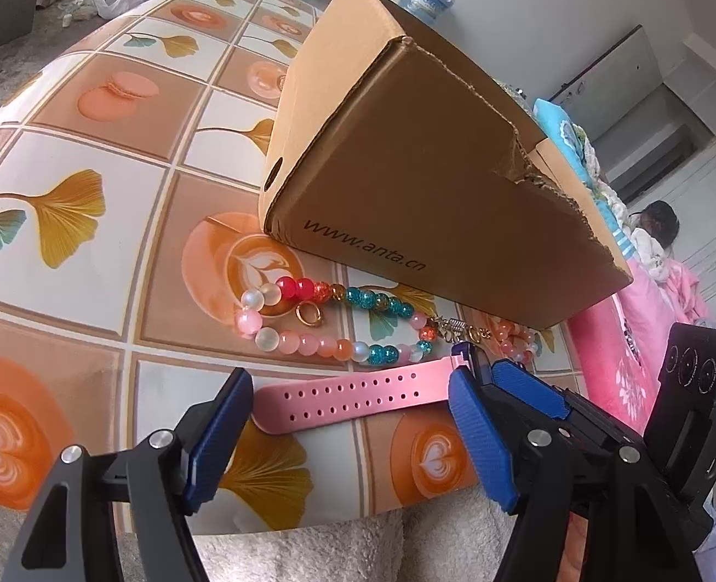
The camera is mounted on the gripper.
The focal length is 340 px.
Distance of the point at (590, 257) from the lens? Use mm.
198 mm.
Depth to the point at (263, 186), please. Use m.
0.178 m.
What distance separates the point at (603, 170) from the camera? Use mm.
2794 mm.
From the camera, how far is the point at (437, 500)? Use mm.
206 mm.
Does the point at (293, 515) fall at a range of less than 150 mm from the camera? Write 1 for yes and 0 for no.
1
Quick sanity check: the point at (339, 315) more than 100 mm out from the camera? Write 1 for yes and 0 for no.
1
